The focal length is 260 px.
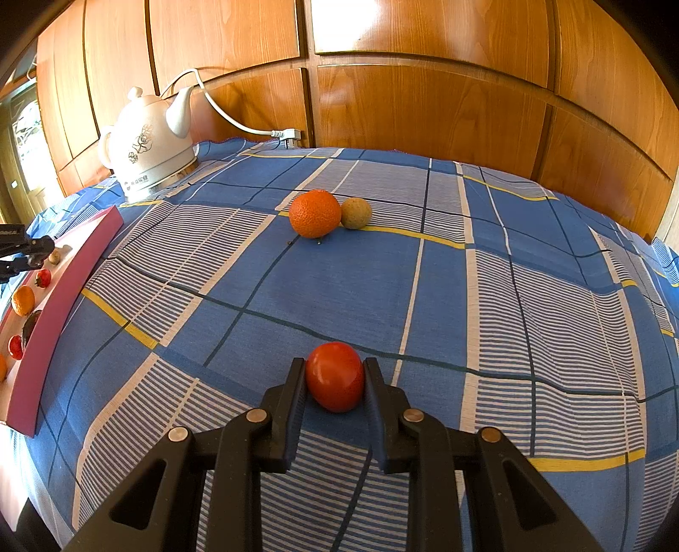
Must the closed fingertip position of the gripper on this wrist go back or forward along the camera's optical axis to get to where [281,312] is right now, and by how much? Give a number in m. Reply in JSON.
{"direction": "forward", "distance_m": 0.021}

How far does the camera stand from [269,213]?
0.229 m

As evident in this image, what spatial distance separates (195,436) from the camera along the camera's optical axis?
0.068m

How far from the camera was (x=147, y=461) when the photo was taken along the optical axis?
4.9cm

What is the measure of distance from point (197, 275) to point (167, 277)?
30mm

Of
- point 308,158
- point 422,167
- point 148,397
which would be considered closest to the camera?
point 148,397

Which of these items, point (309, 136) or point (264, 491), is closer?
point (264, 491)

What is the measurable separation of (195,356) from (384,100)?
40.8 cm

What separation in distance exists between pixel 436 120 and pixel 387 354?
0.368 meters

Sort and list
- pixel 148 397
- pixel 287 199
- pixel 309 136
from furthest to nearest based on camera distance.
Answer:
pixel 309 136 > pixel 287 199 > pixel 148 397

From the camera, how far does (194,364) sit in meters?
0.126

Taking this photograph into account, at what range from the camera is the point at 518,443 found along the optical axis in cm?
8.6

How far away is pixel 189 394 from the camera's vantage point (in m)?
0.113

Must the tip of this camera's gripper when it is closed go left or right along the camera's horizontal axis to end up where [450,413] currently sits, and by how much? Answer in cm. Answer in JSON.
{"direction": "right", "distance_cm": 5.3}

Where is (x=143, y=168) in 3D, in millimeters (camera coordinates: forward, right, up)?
(284, -292, 195)

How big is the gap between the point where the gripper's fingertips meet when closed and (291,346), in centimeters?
2.6

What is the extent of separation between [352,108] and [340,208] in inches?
10.95

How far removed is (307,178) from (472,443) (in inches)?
11.51

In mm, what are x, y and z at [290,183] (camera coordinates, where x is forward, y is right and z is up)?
(272, -49, 127)

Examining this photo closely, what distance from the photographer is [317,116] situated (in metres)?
0.364

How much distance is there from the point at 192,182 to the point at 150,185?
0.292 ft

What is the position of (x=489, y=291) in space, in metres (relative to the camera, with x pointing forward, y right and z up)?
(0.154, 0.105, 0.003)

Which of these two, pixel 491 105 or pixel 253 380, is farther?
pixel 491 105

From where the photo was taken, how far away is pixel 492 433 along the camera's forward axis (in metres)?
0.063

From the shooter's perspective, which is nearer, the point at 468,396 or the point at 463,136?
the point at 468,396

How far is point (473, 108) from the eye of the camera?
0.885 feet

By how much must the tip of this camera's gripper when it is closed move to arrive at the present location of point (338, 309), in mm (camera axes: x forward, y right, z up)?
(22, 1, 29)
